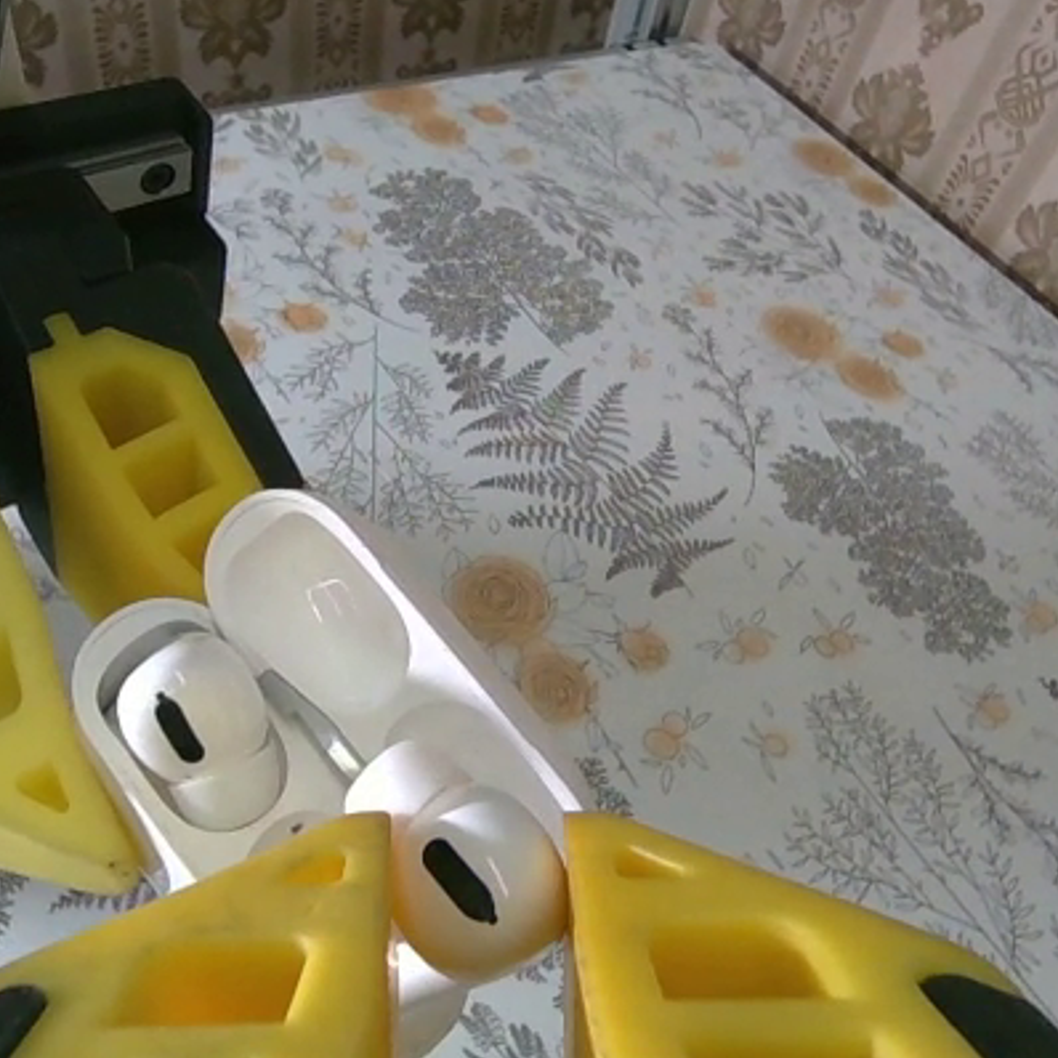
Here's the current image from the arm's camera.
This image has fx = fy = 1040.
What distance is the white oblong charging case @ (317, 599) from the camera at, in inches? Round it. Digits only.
5
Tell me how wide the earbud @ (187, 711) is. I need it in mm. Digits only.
14
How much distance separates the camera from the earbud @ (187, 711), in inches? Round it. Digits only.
4
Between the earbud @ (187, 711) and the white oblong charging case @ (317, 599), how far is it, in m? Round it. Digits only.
0.02
